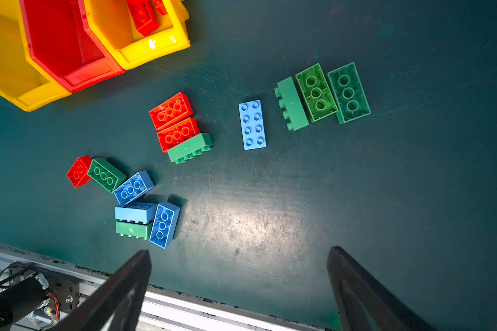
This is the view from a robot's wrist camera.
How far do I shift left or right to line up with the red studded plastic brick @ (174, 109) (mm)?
The lateral offset of the red studded plastic brick @ (174, 109) from the gripper fingertips is 86 millimeters left.
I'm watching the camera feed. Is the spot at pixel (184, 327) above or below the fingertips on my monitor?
In the image, the spot at pixel (184, 327) is below the fingertips.
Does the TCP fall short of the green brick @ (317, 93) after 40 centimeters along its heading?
no
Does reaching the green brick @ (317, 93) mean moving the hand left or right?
To center on the green brick @ (317, 93), the arm must translate right.
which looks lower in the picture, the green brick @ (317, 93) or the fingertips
In the picture, the fingertips appear lower than the green brick @ (317, 93).
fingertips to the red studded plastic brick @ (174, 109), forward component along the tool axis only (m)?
In the pointing direction, the distance still to close between the jaws and the red studded plastic brick @ (174, 109) is 0.232 meters.
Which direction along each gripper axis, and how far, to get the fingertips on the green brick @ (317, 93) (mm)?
Measured from the fingertips in the end effector's frame, the green brick @ (317, 93) lies 114 millimeters right, 45 millimeters up and 189 millimeters forward.
